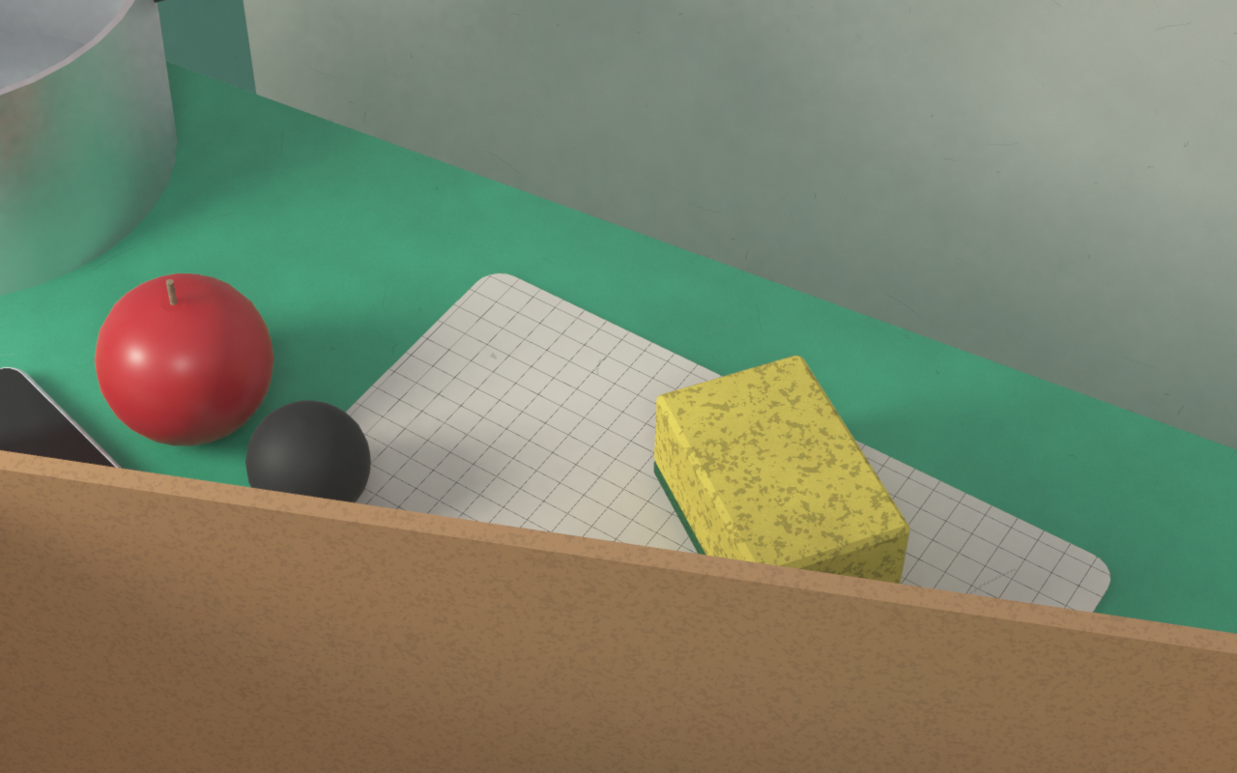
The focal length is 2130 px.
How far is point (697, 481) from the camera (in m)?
0.715
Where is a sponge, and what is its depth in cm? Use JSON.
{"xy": [775, 475], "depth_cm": 70.9}
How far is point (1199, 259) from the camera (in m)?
1.095
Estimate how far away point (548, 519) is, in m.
0.748
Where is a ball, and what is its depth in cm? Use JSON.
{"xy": [309, 452], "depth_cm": 71.5}
